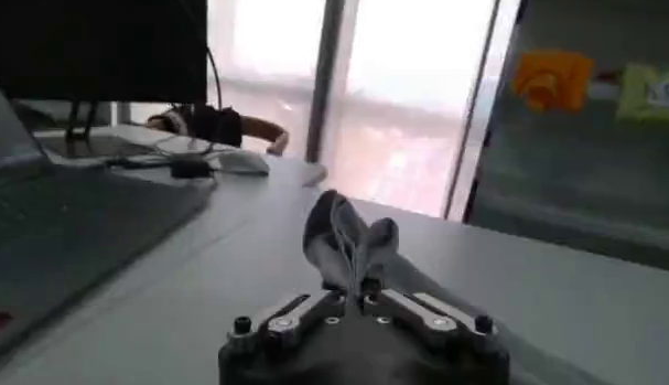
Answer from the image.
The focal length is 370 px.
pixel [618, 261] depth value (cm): 55.9
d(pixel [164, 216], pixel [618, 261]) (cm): 65.8
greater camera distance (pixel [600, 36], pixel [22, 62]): pixel [600, 36]
